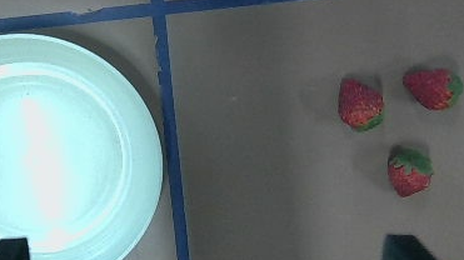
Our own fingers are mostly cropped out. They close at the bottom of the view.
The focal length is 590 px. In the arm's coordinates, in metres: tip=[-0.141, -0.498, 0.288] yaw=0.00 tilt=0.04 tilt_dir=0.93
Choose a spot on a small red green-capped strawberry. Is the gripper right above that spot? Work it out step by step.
Small red green-capped strawberry: pixel (437, 89)
Spot straight below the gripper: (176, 99)
Offset right in the image ≈ 0.185 m
Offset up in the image ≈ 0.008 m
Image right, in the arm's axes = (cos(yaw), sin(yaw)) = (cos(0.00), sin(0.00)) = (1.000, 0.000)
Image up, in the arm's axes = (-sin(yaw), cos(yaw)) = (0.000, 1.000)
Move = offset right × image right + offset up × image up = 0.185 × (1.000, 0.000) + 0.008 × (0.000, 1.000) = (0.185, 0.008) m
New position = tip + move = (-0.141, -0.498) + (0.185, 0.008) = (0.044, -0.490) m
Length of the move = √(0.185² + 0.008²) = 0.185 m
Lined up (within 0.02 m)? 0.185 ≥ 0.02, so no
